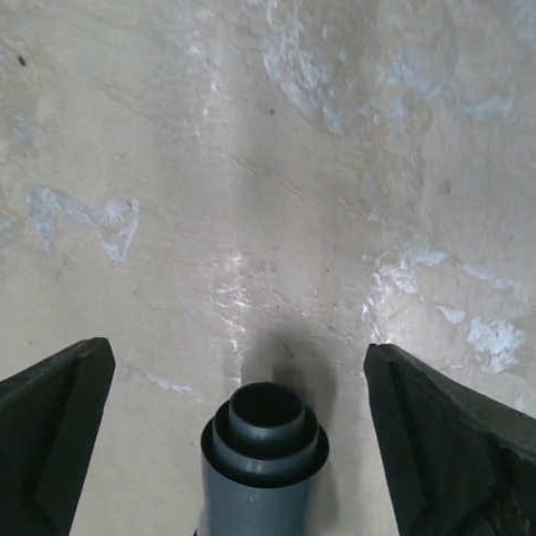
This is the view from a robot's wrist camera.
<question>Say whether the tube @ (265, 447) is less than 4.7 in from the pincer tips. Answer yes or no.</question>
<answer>yes</answer>
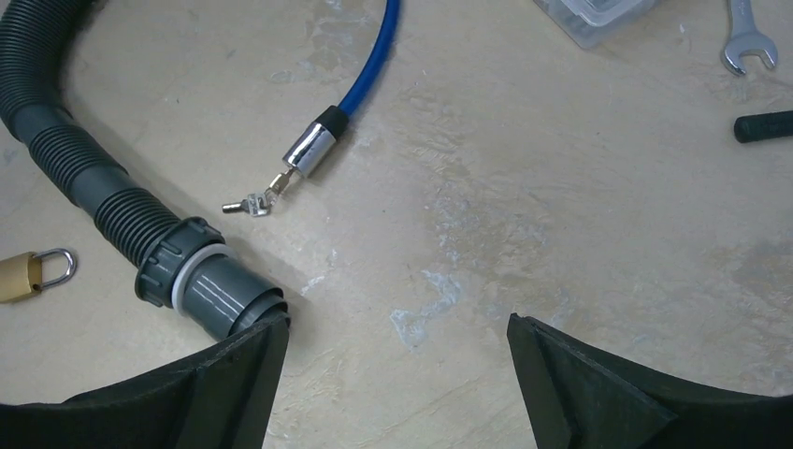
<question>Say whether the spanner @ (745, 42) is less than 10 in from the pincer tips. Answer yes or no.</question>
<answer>no</answer>
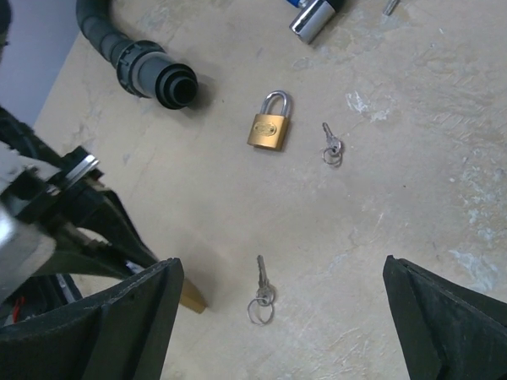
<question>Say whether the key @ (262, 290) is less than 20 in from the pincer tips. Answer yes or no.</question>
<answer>yes</answer>
